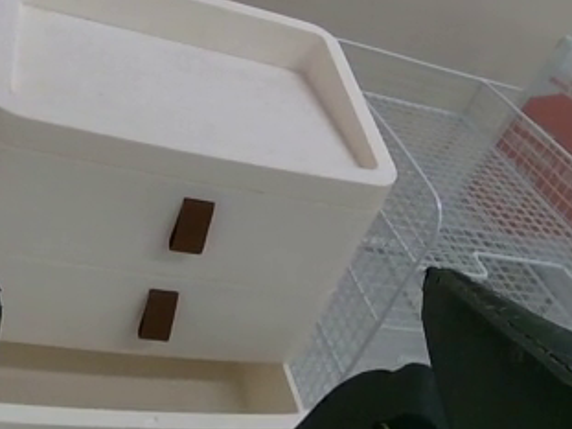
[request] What depth does the camera see the spot at (67, 83) at in cm? A rough figure will do. Tell me briefly.
[reply] About 44 centimetres from the camera.
[request] How far do you reckon the spot at (146, 313) is from the spot at (416, 144) in cm? A rough figure will do. Tell me briefly.
[reply] Close to 46 centimetres.
[request] Does the spot at (146, 313) or the spot at (416, 144) sit farther from the camera? Tell me briefly.
[reply] Probably the spot at (416, 144).
[request] What's the 3D distance the spot at (354, 85) to the spot at (67, 83) in cm? A rough figure will do. Answer in a sentence.
[reply] They're about 22 centimetres apart.
[request] Please identify which of the spot at (74, 205) and the spot at (530, 24) is nearest the camera. Answer in a sentence.
[reply] It looks like the spot at (74, 205) is nearer.
[request] I'd like to know the distance between the spot at (451, 369) and the spot at (530, 24). In cm, please. A rough figure will do. Tell me briefly.
[reply] 78 centimetres
